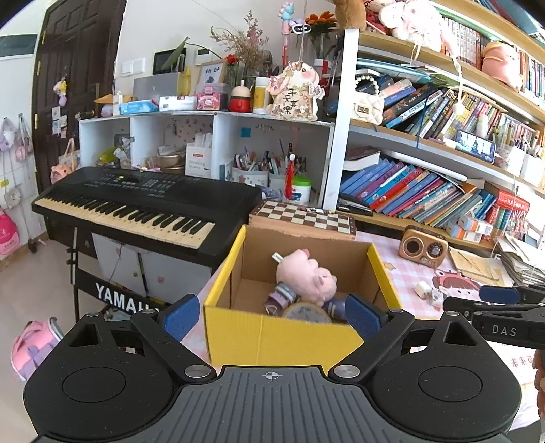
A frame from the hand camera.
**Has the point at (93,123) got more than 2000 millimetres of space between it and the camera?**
no

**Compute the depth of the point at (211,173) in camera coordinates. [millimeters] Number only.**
890

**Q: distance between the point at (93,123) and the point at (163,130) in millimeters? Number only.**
406

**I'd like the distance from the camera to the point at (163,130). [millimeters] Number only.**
1062

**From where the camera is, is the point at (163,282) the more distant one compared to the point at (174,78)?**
yes

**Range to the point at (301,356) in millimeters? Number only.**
279

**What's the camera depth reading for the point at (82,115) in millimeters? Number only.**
1080

